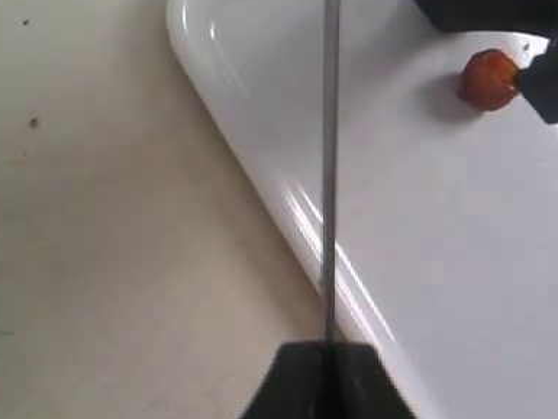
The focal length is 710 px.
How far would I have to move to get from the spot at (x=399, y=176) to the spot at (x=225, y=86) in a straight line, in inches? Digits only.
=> 2.9
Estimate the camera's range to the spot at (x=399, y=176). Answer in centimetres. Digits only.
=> 27.5
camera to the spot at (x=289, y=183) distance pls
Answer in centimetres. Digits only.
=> 26.1
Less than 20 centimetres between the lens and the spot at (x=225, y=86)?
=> no
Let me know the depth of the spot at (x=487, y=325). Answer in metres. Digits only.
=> 0.275
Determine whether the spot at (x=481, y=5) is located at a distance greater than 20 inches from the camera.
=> no
